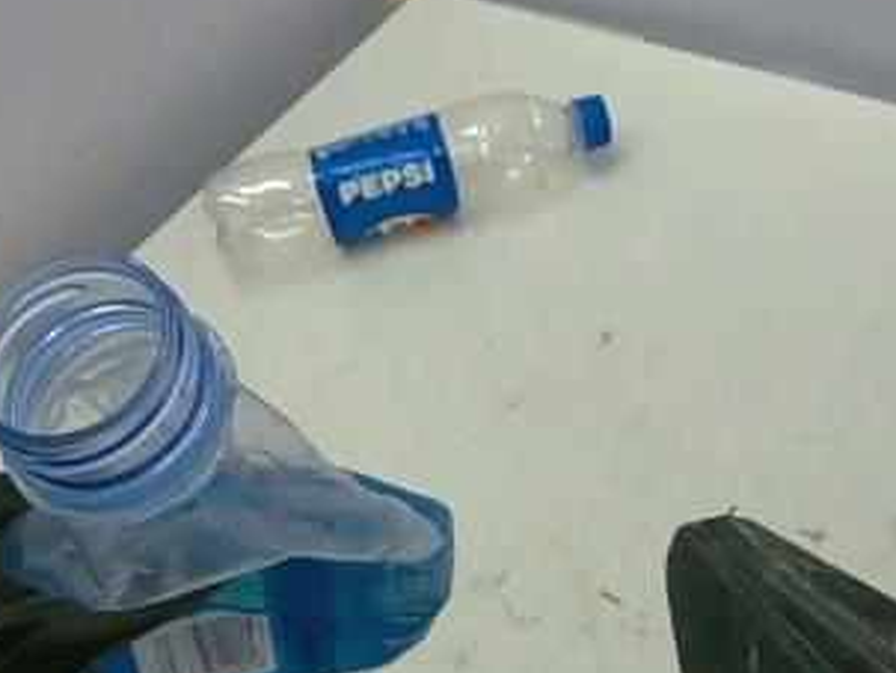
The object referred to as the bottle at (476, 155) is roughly 23.0 centimeters long.
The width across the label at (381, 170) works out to 7.4 centimeters.
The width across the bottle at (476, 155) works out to 5.6 centimeters.
